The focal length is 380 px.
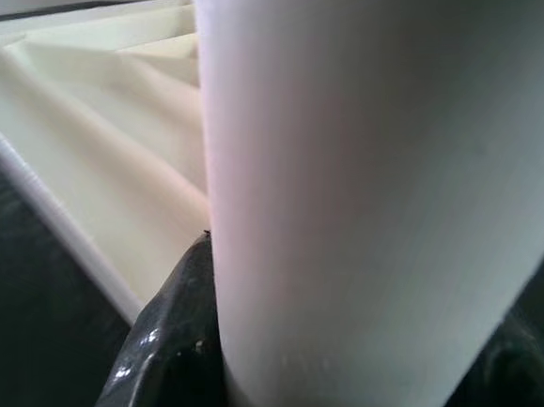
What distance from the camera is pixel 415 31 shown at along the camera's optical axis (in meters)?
0.039

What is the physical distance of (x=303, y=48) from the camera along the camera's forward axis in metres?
0.043

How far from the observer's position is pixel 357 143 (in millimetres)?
45

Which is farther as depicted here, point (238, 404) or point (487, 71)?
point (238, 404)

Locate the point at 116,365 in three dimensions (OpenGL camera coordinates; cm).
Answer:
(-2.3, -2.4, -5.8)

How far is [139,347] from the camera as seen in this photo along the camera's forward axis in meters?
0.058

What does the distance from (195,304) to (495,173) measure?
4.7 centimetres

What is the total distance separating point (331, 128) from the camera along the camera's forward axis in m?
0.045

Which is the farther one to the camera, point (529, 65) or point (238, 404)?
point (238, 404)

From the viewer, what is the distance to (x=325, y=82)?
0.043 metres

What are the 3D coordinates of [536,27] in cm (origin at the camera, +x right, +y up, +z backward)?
(2.8, 1.9, -3.9)

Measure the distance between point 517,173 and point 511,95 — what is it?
0.011 metres

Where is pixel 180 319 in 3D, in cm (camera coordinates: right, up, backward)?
(-1.4, -1.8, -5.9)

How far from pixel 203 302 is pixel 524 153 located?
0.164ft

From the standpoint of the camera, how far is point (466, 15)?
38 mm

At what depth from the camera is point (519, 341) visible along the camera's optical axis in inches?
2.23

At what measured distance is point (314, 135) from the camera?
4.6cm

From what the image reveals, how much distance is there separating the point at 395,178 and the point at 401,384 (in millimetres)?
30

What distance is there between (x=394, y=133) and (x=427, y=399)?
40mm
